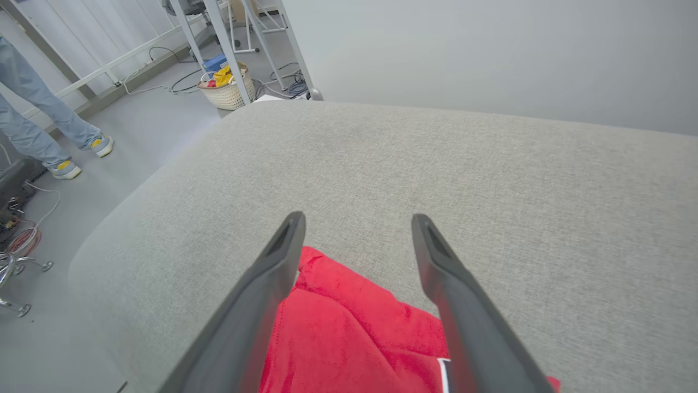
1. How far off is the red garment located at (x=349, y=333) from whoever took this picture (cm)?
Somewhere near 18.6 cm.
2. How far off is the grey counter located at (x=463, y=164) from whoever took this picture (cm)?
Somewhere near 31.4 cm.
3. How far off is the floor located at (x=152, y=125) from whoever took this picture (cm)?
Somewhere near 181.6 cm.
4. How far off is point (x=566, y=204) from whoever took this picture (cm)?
Somewhere near 24.9 cm.
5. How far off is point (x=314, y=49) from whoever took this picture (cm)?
Somewhere near 74.0 cm.
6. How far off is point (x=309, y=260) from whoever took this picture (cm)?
Somewhere near 23.4 cm.
